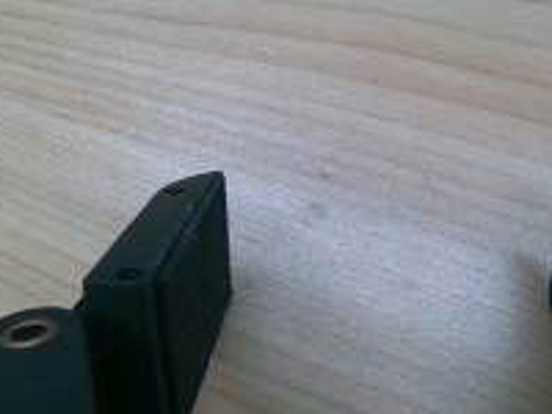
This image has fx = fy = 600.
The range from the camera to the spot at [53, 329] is sixty-six millimetres.
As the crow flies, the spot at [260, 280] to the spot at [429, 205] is thirty-five millimetres.
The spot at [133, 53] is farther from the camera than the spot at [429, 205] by twenty-five millimetres.
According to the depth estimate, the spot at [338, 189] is one hundred eighteen millimetres from the camera.
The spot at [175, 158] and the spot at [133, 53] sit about thirty-one millimetres from each other.
